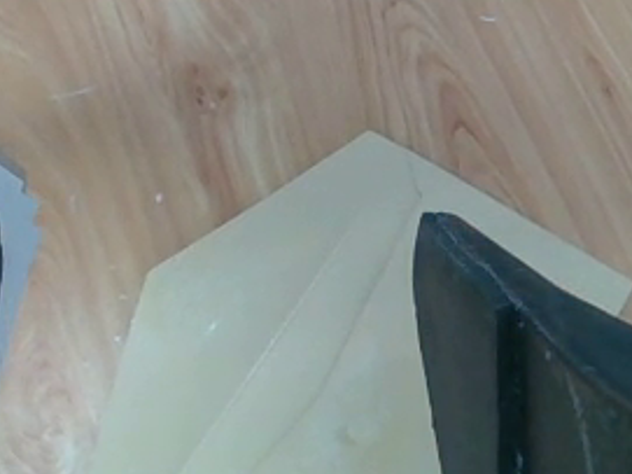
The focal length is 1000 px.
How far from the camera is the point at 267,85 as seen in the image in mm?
465

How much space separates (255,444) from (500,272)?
309 millimetres

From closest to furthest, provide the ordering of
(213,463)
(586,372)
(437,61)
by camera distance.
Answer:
1. (586,372)
2. (213,463)
3. (437,61)

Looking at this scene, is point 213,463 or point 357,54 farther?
point 357,54

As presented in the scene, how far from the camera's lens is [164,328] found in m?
0.428

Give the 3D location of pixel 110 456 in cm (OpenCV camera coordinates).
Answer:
(-8.4, 8.7, 41.2)

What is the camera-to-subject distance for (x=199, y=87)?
0.467 m

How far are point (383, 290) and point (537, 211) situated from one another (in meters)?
0.075

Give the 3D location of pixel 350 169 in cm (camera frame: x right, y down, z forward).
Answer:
(1.5, -3.1, 44.7)

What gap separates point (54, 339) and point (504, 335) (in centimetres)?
35.7

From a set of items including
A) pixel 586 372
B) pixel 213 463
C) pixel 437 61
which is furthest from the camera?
pixel 437 61

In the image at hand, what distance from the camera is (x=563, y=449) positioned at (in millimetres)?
85

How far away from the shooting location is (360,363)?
0.419m

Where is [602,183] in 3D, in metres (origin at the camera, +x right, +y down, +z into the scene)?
(0.122, -0.024, 0.439)

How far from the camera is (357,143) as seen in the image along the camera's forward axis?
0.451 meters

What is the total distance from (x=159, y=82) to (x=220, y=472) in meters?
0.180

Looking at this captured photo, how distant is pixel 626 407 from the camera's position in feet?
0.247

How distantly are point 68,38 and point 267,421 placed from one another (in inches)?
8.27

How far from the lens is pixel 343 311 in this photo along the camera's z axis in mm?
426

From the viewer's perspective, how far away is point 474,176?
44.4cm

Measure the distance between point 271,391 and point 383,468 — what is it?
0.174 feet
